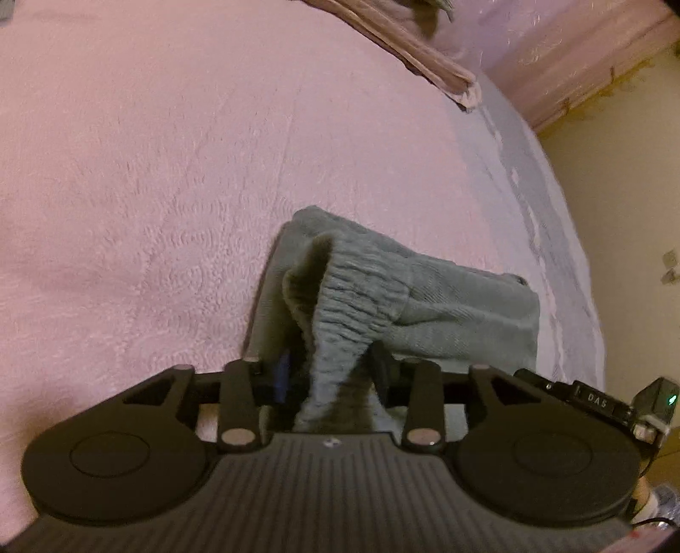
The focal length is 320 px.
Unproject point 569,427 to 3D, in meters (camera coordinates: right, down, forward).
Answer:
(0.055, 0.035, 0.055)

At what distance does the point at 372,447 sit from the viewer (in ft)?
0.200

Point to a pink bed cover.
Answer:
[170, 170]

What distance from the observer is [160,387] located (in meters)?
0.083

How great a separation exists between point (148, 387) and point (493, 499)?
0.093m

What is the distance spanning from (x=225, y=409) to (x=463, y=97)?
0.866 m

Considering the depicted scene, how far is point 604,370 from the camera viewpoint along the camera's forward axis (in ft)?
2.283

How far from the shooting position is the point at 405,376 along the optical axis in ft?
0.330

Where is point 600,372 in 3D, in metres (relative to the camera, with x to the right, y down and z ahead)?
(0.771, 0.268, 0.665)

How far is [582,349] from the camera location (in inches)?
24.07

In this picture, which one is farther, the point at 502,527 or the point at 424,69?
the point at 424,69

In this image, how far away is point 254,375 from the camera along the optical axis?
0.099 metres

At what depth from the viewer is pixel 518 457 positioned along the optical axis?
51 millimetres

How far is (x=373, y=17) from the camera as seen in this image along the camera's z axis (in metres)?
0.502

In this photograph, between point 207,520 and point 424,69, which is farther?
point 424,69

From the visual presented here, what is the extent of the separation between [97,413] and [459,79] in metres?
0.861

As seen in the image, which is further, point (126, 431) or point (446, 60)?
point (446, 60)

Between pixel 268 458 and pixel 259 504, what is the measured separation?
0.51 inches
